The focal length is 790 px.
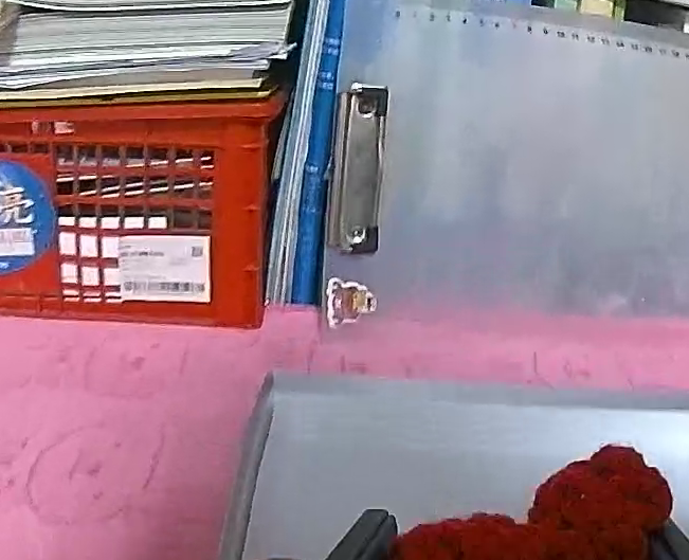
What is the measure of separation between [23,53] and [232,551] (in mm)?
326

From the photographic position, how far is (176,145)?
0.463m

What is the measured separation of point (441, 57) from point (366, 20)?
0.168ft

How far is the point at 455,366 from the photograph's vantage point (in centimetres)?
46.9

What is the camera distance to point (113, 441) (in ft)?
1.230

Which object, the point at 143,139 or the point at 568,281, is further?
the point at 568,281

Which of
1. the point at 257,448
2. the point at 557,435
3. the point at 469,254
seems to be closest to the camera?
the point at 257,448

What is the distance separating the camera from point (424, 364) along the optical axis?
471mm

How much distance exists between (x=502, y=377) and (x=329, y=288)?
0.117 meters

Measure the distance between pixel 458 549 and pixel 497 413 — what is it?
263 millimetres

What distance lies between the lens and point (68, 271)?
0.496 metres

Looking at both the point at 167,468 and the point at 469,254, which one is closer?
the point at 167,468

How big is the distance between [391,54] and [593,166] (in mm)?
151

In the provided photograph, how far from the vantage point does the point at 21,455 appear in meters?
0.357

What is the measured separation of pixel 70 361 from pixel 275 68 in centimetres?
21.8

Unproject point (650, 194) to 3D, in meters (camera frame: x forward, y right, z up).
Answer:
(0.497, 0.202, 0.060)

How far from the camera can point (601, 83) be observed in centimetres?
47.6

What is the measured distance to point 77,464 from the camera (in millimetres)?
356

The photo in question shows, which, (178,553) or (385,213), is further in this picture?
(385,213)

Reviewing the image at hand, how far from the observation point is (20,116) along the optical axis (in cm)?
44.2

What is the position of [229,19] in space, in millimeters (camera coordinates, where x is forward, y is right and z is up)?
(436, -71, 149)

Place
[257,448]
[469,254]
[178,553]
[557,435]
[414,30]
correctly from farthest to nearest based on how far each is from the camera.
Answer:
[469,254]
[414,30]
[557,435]
[257,448]
[178,553]

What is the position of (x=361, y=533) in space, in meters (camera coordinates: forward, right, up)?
(0.126, 0.002, -0.042)
